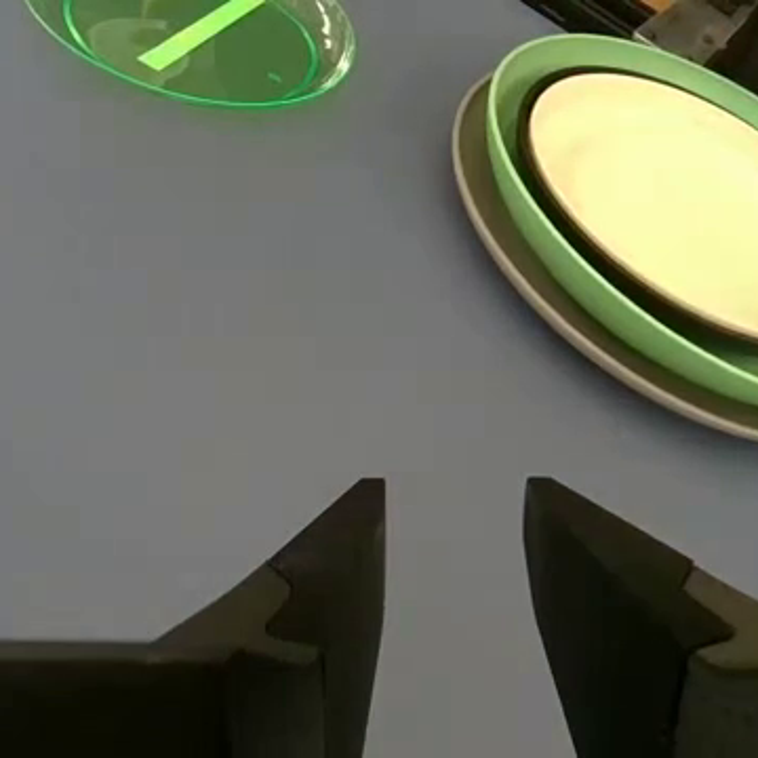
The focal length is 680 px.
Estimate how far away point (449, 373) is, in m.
0.264
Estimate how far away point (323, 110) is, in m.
0.335
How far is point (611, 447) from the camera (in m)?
0.269
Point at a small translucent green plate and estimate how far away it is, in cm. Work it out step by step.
Pixel: (230, 53)
Edge pixels: (81, 54), (352, 54)
Span in pixels = 352 - 81 = 271 px
Physical span ≈ 13.6 cm
Depth = focal length * physical span / span in pixels = 680 * 13.6 / 271 = 34.1 cm
